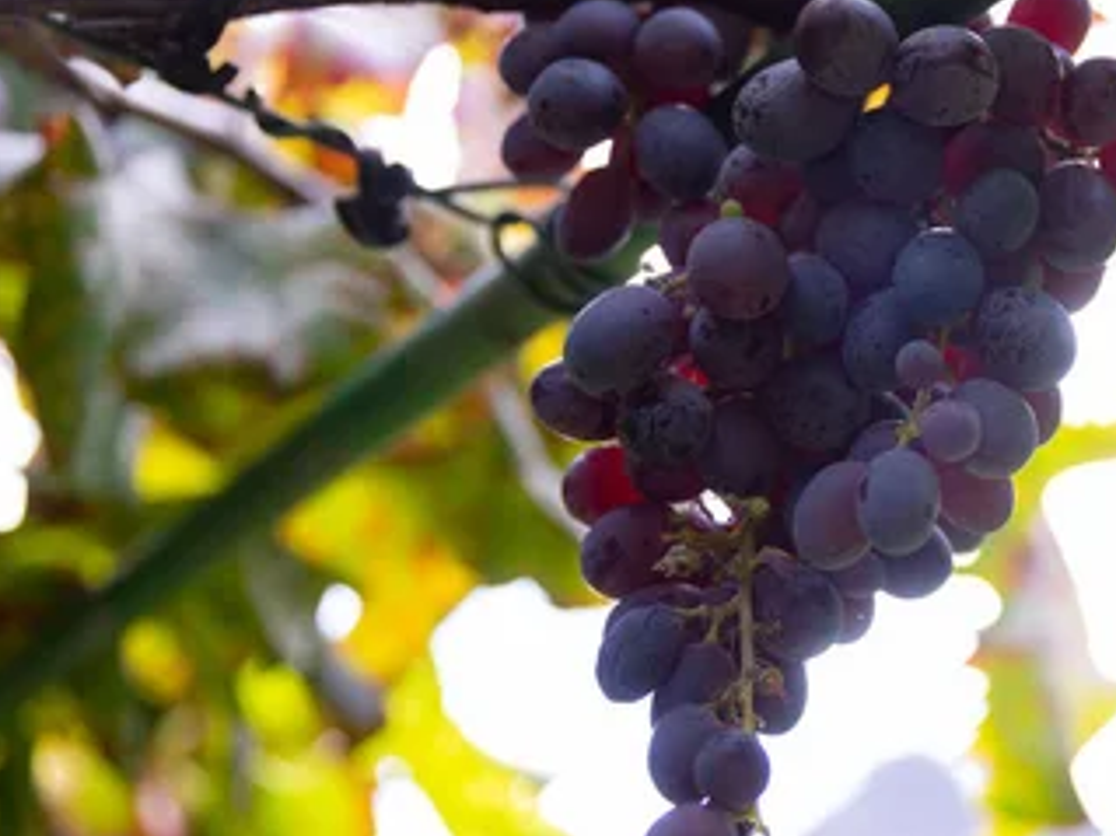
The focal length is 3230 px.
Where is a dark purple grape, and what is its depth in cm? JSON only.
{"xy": [792, 113], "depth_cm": 54.9}
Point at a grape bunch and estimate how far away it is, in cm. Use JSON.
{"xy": [830, 365], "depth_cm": 55.1}
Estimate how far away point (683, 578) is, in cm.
55.4
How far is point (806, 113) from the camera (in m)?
0.550
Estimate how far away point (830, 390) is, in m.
0.548
